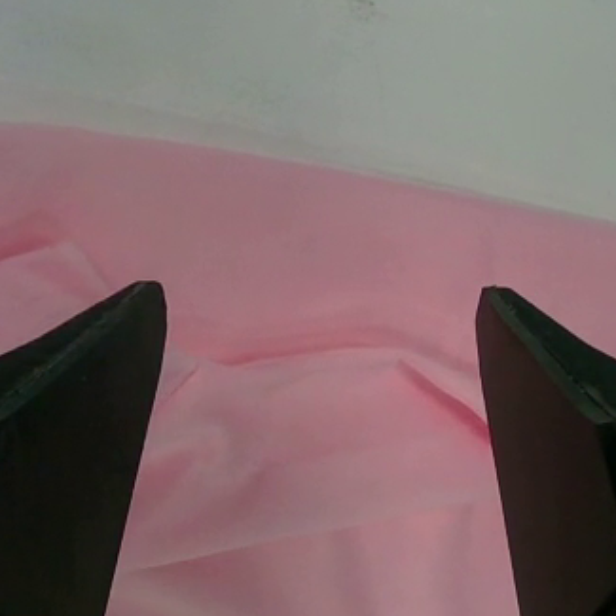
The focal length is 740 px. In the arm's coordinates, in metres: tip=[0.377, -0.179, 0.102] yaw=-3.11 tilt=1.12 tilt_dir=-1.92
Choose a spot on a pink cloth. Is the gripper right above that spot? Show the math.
Pink cloth: at (317, 516)
Going straight down, the gripper lands at: (157, 298)
Offset right in the picture ≈ 0.056 m
Offset up in the picture ≈ -0.070 m
Picture right, in the arm's axes = (cos(yaw), sin(yaw)) = (cos(-3.11), sin(-3.11)) = (-1.000, -0.032)
Picture up, in the arm's axes = (-sin(yaw), cos(yaw)) = (0.032, -1.000)
Move = offset right × picture right + offset up × picture up = 0.056 × (-1.000, -0.032) + (-0.070) × (0.032, -1.000) = (-0.058, 0.068) m
Target = tip + move = (0.377, -0.179) + (-0.058, 0.068) = (0.319, -0.111) m
Distance to move = √((-0.058)² + 0.068²) = 0.089 m
Lined up (within 0.02 m)? 0.089 ≥ 0.02, so no
